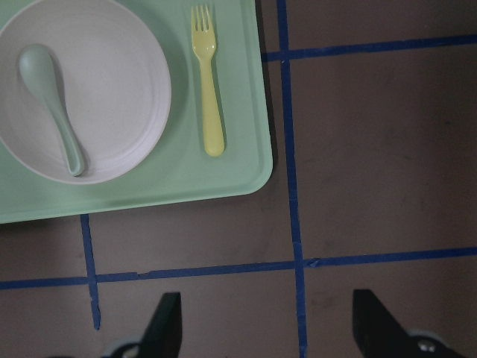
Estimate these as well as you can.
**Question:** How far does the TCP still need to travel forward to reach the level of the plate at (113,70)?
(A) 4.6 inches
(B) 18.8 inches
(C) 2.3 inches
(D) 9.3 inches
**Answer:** (D) 9.3 inches

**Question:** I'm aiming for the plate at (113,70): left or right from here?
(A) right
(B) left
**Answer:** (B) left

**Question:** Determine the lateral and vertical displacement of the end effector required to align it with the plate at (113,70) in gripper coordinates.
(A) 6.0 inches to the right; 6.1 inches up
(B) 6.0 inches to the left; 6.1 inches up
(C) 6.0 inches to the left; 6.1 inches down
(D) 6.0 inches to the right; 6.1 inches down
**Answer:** (B) 6.0 inches to the left; 6.1 inches up

